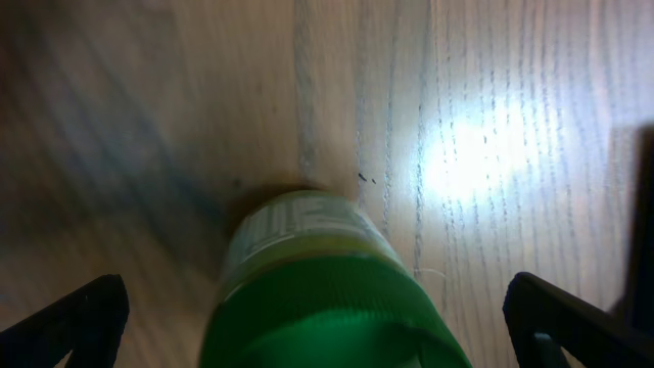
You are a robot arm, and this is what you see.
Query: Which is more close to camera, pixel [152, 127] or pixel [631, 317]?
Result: Pixel [152, 127]
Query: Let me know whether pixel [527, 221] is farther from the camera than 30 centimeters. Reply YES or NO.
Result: NO
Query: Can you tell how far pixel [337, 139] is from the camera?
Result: About 13.9 centimeters
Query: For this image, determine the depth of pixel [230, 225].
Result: About 14.2 centimeters
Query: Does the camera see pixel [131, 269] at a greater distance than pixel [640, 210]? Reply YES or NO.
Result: NO
